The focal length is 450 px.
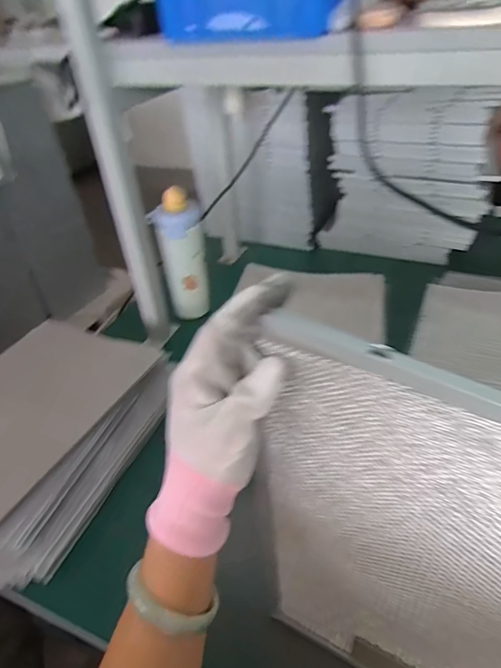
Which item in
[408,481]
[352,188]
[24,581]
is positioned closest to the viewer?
[408,481]

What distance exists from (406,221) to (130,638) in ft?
3.055

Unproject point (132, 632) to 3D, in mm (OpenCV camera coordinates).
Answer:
(-77, 194, 291)

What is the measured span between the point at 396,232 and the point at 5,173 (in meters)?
1.429

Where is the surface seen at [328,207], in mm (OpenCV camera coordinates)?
(176, -286, 1011)

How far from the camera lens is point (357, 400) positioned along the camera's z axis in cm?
24.8

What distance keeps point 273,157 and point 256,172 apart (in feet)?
0.156

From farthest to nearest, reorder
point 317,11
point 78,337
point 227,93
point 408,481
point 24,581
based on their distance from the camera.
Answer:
point 78,337, point 227,93, point 24,581, point 317,11, point 408,481

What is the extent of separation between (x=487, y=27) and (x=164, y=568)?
1.881ft

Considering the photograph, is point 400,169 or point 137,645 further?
point 400,169

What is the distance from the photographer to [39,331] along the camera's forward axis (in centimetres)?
78.0

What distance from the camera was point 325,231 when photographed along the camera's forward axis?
1.045 meters

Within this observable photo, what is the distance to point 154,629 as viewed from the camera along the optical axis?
0.929ft

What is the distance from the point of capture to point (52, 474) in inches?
20.79

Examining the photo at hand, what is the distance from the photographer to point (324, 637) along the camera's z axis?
16.44 inches

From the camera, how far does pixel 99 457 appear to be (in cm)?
57.6

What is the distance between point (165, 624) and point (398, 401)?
203 mm

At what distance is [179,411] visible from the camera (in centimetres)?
26.9

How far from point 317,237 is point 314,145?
210mm

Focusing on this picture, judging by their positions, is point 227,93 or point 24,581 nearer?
point 24,581

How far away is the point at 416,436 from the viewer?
236 mm

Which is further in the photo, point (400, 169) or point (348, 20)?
point (400, 169)

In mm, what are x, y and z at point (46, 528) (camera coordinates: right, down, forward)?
(-229, 219, 505)
